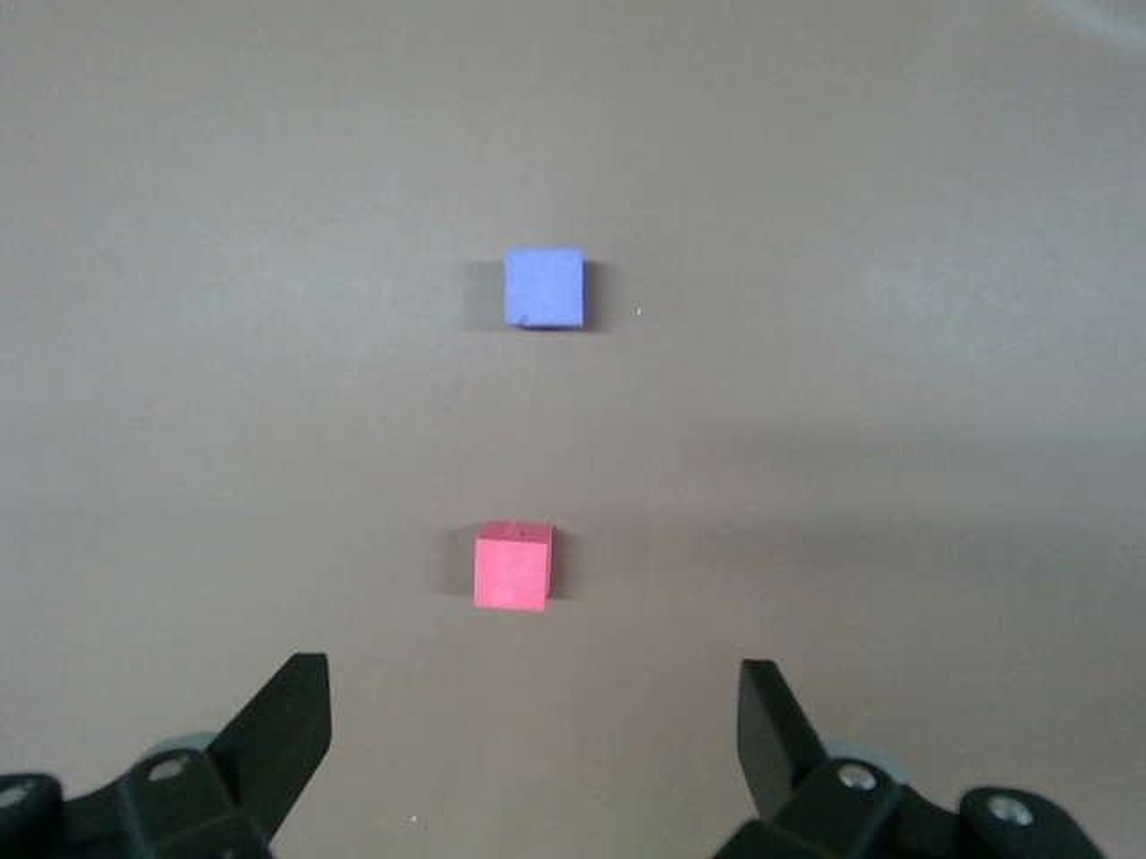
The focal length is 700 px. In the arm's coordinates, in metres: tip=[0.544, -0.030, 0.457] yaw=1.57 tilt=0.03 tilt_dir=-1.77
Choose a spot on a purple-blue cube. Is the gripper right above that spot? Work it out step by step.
Purple-blue cube: pixel (543, 276)
Where the gripper would land: (582, 463)
Offset right in the picture ≈ -0.027 m
Offset up in the picture ≈ 0.158 m
Picture right, in the arm's axes = (cos(yaw), sin(yaw)) = (cos(1.57), sin(1.57)) = (0.001, 1.000)
Picture up, in the arm's axes = (-sin(yaw), cos(yaw)) = (-1.000, 0.001)
Move = offset right × picture right + offset up × picture up = -0.027 × (0.001, 1.000) + 0.158 × (-1.000, 0.001) = (-0.158, -0.027) m
Goal = tip + move = (0.544, -0.030) + (-0.158, -0.027) = (0.386, -0.057) m
Distance to move = √((-0.158)² + (-0.027)²) = 0.160 m
Lined up (within 0.02 m)? 0.160 ≥ 0.02, so no
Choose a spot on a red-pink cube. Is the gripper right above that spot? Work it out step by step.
Red-pink cube: pixel (514, 550)
Where the gripper would land: (582, 463)
Offset right in the picture ≈ -0.057 m
Offset up in the picture ≈ -0.064 m
Picture right, in the arm's axes = (cos(yaw), sin(yaw)) = (cos(1.57), sin(1.57)) = (0.001, 1.000)
Picture up, in the arm's axes = (-sin(yaw), cos(yaw)) = (-1.000, 0.001)
Move = offset right × picture right + offset up × picture up = -0.057 × (0.001, 1.000) + (-0.064) × (-1.000, 0.001) = (0.064, -0.057) m
Goal = tip + move = (0.544, -0.030) + (0.064, -0.057) = (0.608, -0.087) m
Distance to move = √(0.064² + (-0.057)²) = 0.086 m
Lined up (within 0.02 m)? 0.086 ≥ 0.02, so no
